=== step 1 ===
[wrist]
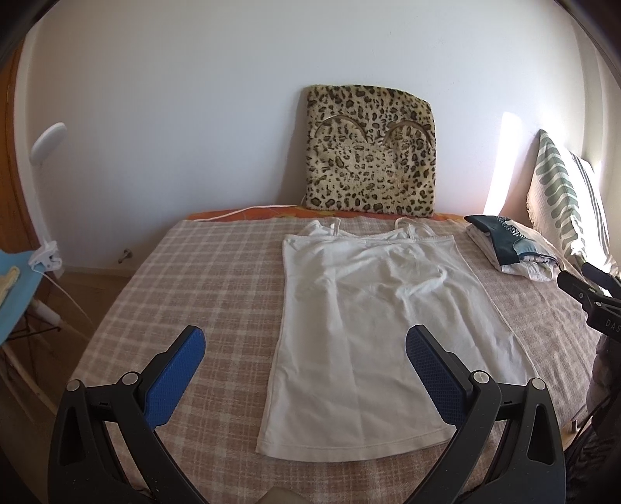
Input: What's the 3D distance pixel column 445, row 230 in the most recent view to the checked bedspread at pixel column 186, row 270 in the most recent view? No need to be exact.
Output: 60 centimeters.
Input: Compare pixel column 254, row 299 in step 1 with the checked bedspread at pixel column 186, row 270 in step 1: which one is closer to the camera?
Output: Pixel column 254, row 299 in step 1.
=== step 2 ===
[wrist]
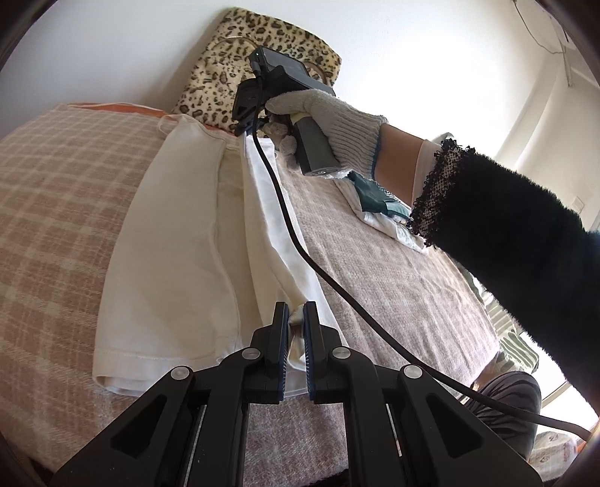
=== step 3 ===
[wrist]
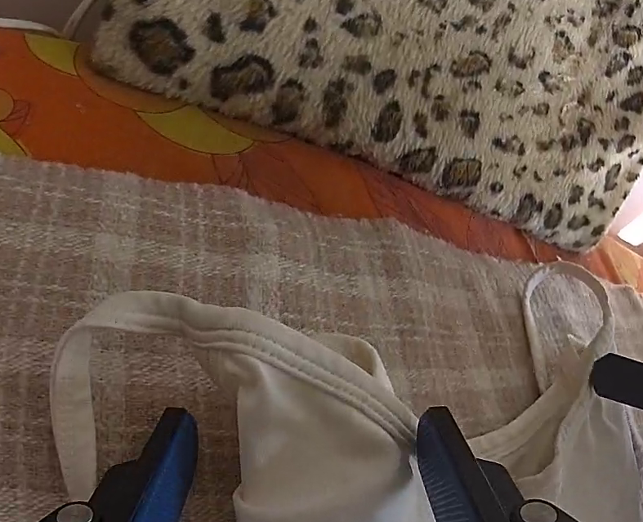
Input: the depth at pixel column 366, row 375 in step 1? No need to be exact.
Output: 24 centimeters.
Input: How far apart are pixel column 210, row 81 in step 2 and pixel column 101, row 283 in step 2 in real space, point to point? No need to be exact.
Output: 54 centimeters.
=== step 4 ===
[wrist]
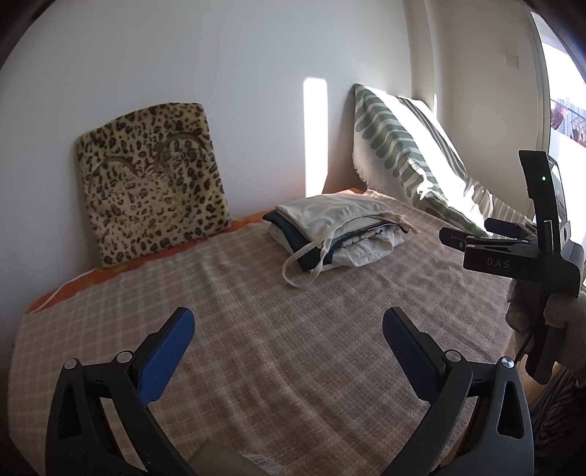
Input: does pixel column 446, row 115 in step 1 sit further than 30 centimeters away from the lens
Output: Yes.
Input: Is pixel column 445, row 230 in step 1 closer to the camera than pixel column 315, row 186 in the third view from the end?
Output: No.
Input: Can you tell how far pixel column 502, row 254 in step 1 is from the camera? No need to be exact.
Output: 36 centimeters.
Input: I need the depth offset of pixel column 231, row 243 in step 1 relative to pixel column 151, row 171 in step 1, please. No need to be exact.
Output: -18 centimeters.
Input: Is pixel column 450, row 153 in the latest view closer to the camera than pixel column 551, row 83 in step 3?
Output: No.
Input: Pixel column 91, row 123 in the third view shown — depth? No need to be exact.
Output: 17 centimeters.
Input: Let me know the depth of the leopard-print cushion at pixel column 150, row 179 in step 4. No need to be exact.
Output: 45 centimeters.
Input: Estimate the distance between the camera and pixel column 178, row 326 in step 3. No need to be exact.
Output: 11 centimeters.
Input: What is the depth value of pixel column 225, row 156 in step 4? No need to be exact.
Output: 60 centimeters.
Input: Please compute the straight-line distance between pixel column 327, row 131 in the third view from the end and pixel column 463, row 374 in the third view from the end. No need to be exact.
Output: 37 centimeters.
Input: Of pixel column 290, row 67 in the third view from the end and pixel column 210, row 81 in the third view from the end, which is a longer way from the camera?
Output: Pixel column 210, row 81 in the third view from the end.
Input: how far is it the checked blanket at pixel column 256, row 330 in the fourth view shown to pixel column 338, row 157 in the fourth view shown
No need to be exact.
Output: 74 centimeters.
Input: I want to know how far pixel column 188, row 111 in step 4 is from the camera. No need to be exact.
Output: 44 centimeters.
